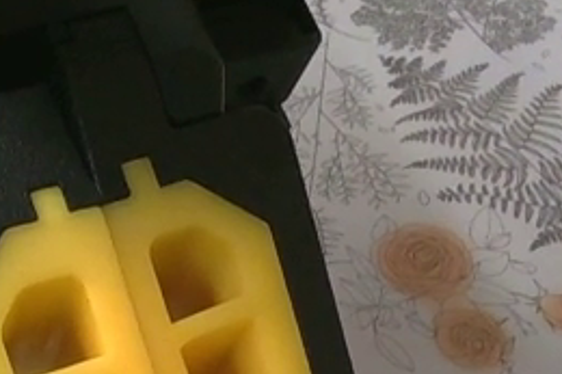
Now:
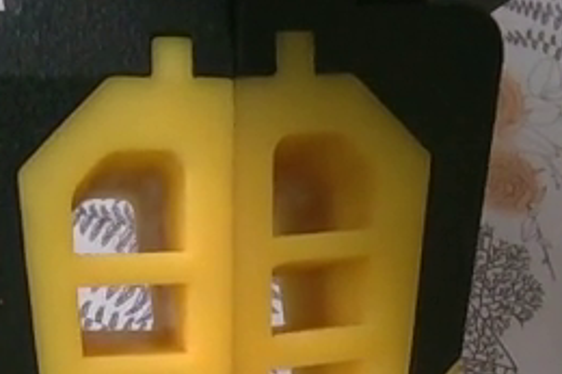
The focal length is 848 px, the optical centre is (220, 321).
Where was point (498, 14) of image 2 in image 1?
[426, 175]
